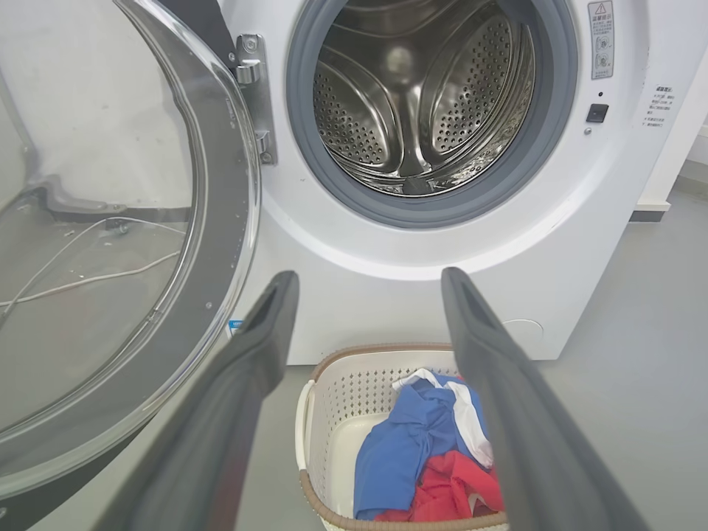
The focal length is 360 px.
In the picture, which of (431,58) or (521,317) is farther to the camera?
(431,58)

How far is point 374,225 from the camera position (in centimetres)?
51.2

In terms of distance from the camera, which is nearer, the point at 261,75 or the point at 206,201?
the point at 206,201

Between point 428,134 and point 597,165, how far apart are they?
0.424 meters

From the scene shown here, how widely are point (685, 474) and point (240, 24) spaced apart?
2.879ft

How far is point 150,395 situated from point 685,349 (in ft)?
3.171

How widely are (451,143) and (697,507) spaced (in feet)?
2.551

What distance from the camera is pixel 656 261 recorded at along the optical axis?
95.9 cm

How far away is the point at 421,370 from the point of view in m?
0.556

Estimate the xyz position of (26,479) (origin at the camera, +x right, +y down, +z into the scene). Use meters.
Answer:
(-0.180, 0.117, 0.203)

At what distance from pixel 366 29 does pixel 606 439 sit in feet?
2.780

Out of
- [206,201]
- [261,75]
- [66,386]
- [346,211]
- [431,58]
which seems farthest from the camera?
[431,58]

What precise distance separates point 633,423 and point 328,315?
0.564 meters

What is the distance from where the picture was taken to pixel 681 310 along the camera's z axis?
2.617 feet

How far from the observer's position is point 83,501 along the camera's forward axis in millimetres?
523

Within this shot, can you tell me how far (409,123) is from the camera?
0.785m

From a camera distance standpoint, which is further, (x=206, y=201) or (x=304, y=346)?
(x=304, y=346)

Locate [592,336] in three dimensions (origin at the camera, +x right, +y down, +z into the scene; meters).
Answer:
(0.521, 0.157, 0.746)

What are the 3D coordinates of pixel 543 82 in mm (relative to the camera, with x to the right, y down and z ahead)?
(227, -222, 407)

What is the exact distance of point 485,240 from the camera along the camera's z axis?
1.706 feet

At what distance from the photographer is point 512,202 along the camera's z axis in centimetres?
48.5

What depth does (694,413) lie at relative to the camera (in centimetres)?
58.9

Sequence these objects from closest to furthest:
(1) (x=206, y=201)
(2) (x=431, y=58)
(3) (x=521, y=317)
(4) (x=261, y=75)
(1) (x=206, y=201), (4) (x=261, y=75), (3) (x=521, y=317), (2) (x=431, y=58)
